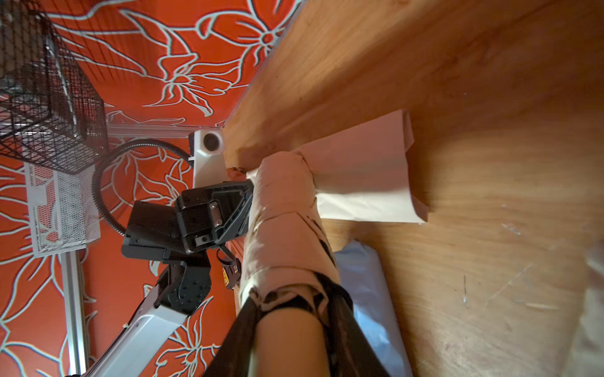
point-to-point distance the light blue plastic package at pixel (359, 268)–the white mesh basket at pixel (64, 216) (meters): 0.763
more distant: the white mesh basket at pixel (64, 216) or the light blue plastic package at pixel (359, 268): white mesh basket
